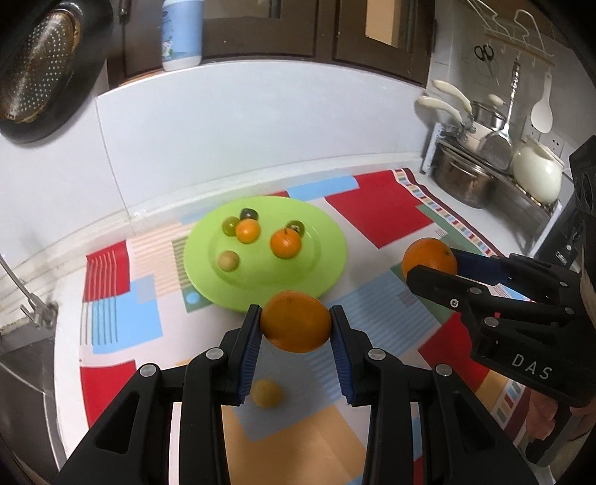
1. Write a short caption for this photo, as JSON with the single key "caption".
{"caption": "Two black grippers hold round orange fruits in a kitchen corner with a plate of small round fruits"}
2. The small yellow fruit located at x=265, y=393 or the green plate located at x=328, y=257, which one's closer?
small yellow fruit
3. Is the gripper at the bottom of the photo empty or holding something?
It is holding a round orange fruit between its two black jaws.
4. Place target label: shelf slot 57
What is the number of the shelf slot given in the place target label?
The label gives shelf slot 57.
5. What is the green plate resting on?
The green plate is resting on a colourful patchwork-patterned cloth.
